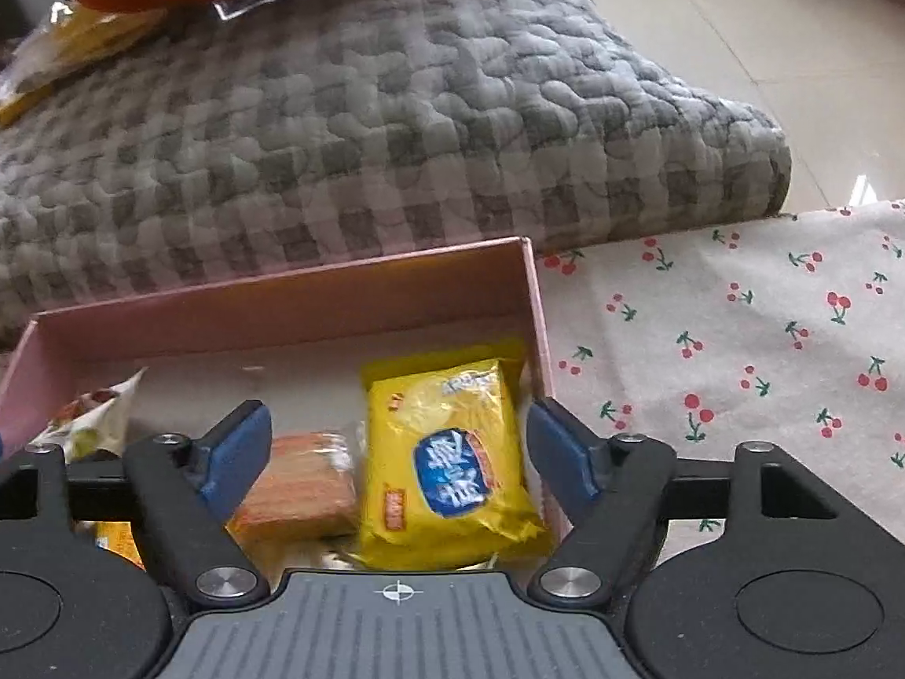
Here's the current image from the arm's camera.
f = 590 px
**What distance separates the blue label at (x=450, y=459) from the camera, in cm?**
The camera is 18.6 cm from the blue label at (x=450, y=459).

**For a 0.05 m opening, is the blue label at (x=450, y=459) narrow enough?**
yes

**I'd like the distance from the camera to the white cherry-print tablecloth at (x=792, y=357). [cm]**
Close to 19.4 cm.

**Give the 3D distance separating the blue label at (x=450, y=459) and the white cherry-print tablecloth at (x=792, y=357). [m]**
~0.143 m

